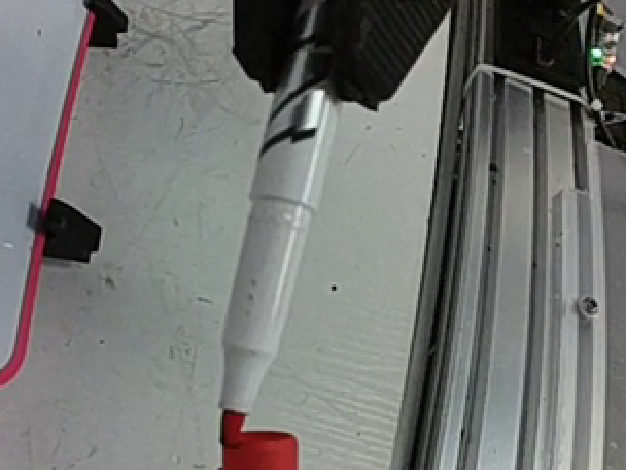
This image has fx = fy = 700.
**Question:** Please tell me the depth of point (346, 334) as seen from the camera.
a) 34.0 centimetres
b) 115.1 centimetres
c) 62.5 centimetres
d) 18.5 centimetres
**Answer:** a) 34.0 centimetres

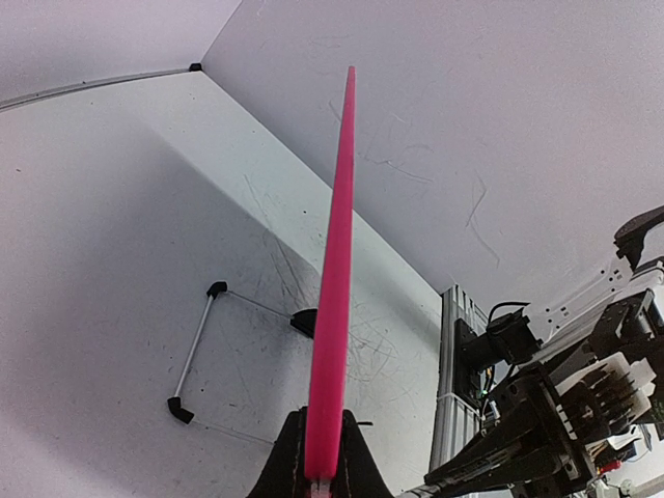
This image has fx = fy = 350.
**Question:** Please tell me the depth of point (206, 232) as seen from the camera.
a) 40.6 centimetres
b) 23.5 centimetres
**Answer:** a) 40.6 centimetres

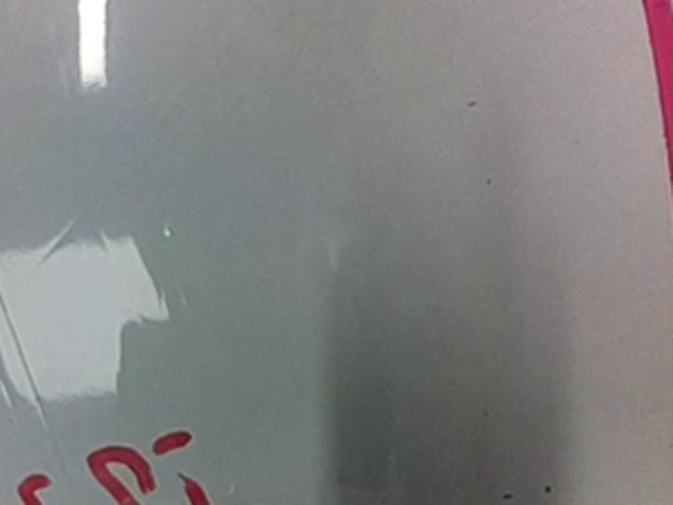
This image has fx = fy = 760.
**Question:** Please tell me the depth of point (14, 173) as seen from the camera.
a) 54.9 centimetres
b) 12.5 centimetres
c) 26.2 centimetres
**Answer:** b) 12.5 centimetres

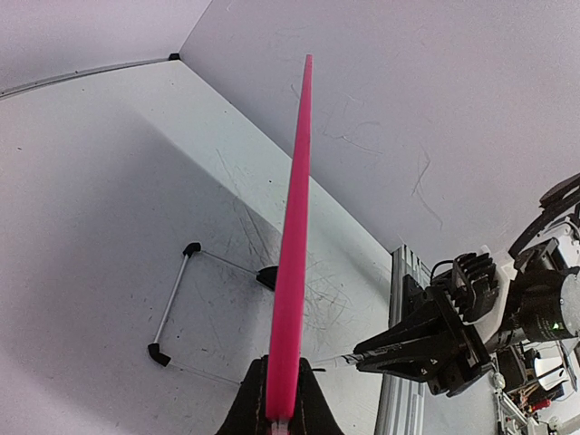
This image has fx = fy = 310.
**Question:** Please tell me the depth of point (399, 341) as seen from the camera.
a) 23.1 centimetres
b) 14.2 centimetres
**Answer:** a) 23.1 centimetres

